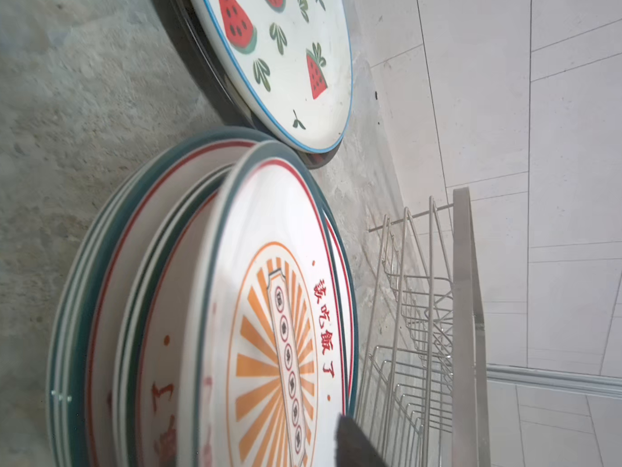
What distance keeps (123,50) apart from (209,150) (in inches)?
2.46

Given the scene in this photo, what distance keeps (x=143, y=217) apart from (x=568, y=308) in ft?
2.839

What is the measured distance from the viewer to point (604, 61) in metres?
0.459

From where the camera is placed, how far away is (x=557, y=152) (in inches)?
21.03

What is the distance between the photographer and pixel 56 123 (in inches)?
4.09

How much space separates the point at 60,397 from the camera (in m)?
0.069

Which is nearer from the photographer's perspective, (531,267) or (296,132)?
(296,132)

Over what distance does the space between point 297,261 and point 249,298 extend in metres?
0.056

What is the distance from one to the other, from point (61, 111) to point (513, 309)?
0.875 m

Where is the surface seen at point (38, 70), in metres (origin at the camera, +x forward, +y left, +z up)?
(0.101, 0.098, 0.054)

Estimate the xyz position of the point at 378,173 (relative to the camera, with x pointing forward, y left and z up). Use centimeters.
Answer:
(47.5, -9.7, 8.1)

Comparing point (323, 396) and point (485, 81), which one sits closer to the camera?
point (323, 396)

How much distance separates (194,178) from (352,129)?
12.25 inches

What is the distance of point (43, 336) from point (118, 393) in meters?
0.041

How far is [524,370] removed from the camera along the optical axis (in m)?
0.848

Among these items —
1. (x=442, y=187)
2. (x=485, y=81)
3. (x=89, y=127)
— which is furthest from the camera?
(x=442, y=187)

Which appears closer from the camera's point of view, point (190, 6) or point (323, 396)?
point (190, 6)

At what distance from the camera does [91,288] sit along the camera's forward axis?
77mm

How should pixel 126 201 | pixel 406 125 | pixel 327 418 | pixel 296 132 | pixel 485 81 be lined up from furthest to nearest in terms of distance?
pixel 406 125 → pixel 485 81 → pixel 296 132 → pixel 327 418 → pixel 126 201

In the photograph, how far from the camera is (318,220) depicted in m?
0.203

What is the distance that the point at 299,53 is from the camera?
24.1 centimetres

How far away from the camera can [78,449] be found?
0.068m

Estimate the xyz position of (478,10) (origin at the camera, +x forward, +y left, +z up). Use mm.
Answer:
(458, -218, 275)
